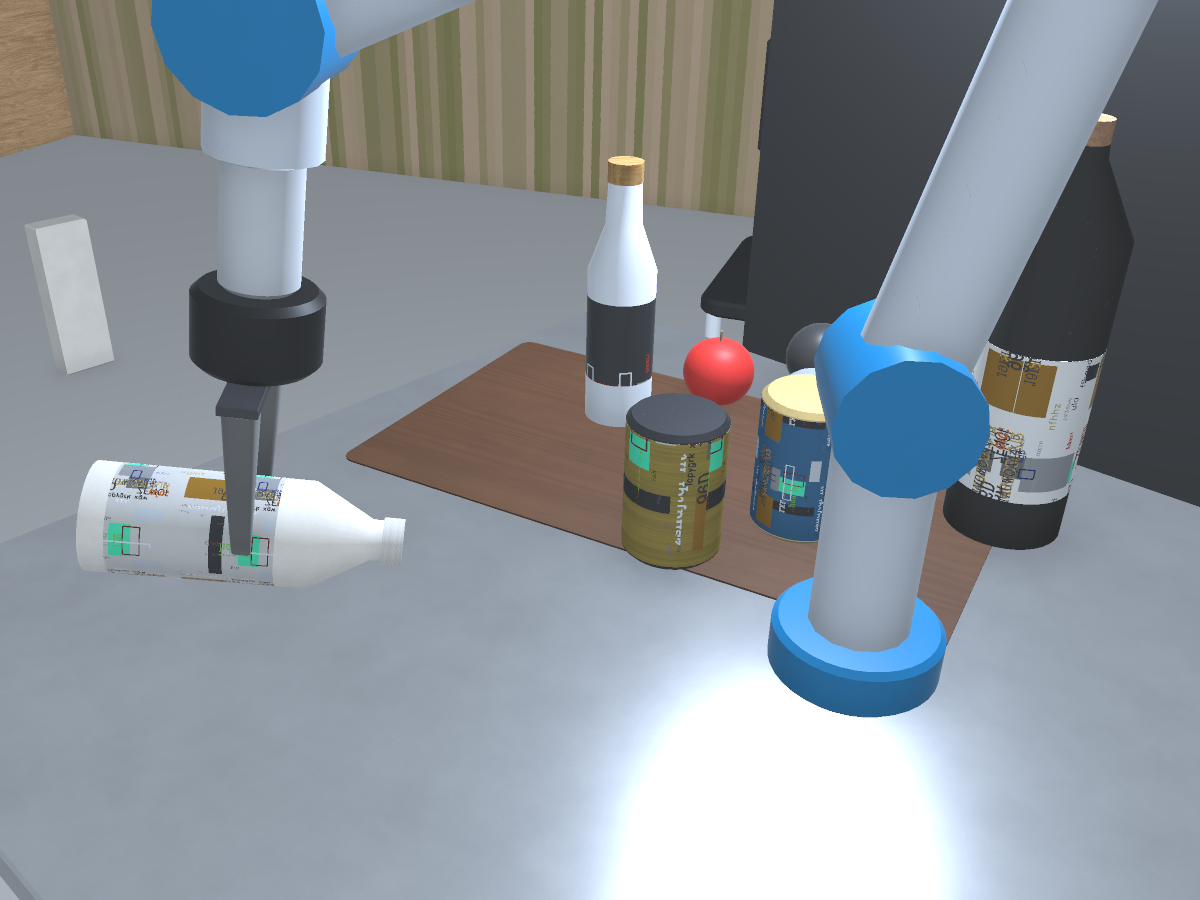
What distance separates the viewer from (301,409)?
2612mm

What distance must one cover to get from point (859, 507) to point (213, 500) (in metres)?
0.38

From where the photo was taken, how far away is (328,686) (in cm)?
69.9

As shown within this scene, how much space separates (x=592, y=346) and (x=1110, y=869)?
1.881ft

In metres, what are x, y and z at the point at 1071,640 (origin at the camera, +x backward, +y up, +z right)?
(-0.757, -0.128, 0.317)

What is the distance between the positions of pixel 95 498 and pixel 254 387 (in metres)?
0.13

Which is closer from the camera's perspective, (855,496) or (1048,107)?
(1048,107)

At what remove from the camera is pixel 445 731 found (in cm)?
66.7

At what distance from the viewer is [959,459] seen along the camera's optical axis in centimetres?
60.2

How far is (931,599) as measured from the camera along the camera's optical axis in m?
0.79

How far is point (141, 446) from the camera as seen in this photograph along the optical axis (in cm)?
243.9

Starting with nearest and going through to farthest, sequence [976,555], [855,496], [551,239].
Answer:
[855,496]
[976,555]
[551,239]

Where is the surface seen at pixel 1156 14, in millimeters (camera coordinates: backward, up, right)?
(-1080, 417, 533)

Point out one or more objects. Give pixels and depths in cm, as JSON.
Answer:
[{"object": "bottle", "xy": [620, 302], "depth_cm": 95.4}]

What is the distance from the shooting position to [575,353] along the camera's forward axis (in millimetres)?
1151

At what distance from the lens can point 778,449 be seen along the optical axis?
0.82 metres

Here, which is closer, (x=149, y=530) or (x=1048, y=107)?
(x=1048, y=107)

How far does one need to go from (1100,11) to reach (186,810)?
60.3cm
